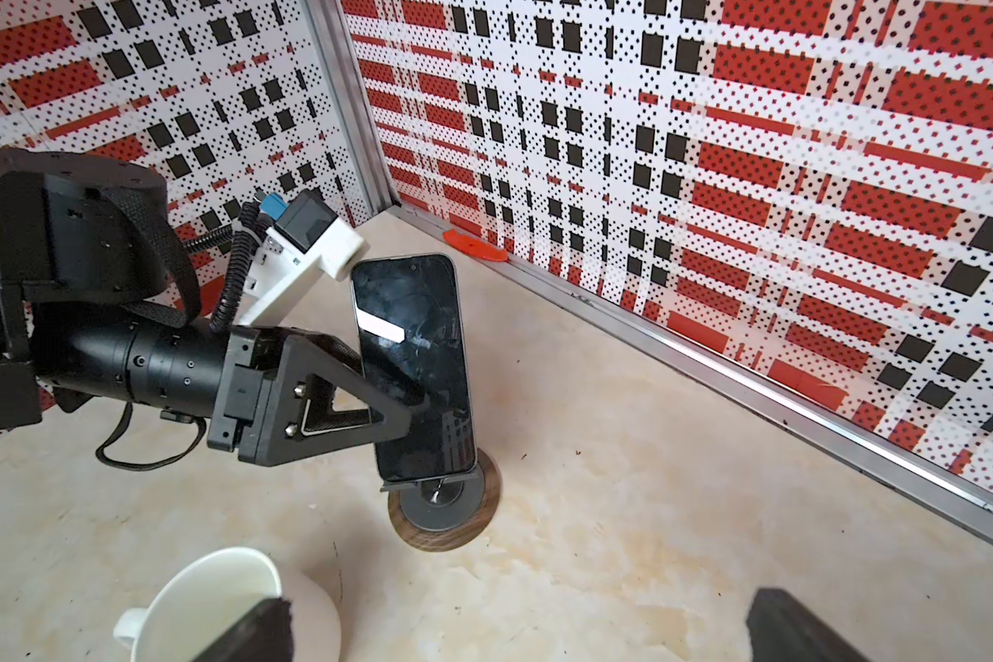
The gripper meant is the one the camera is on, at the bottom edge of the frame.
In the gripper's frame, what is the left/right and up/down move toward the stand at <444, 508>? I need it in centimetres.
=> Left 6.1 centimetres; down 17.9 centimetres
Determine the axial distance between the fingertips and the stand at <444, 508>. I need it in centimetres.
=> 23.3 centimetres
